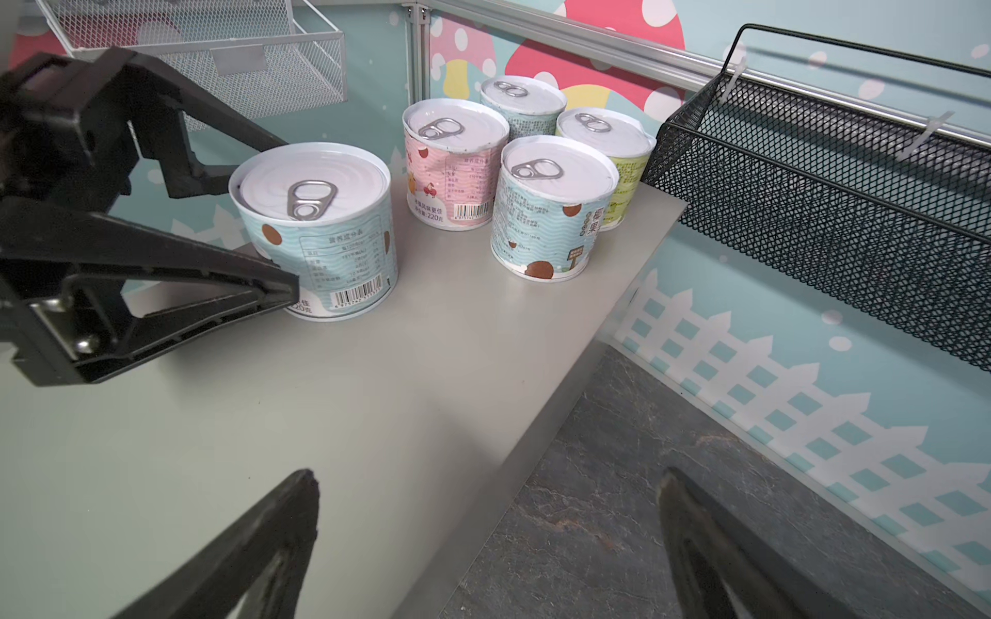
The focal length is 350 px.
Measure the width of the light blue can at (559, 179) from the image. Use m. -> 0.068 m
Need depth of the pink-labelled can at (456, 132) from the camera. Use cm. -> 23.6 cm
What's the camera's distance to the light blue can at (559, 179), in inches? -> 8.3 in
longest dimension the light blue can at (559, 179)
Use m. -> 0.097 m
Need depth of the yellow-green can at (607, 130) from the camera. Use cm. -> 26.5 cm
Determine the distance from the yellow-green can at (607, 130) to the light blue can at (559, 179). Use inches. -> 3.5 in
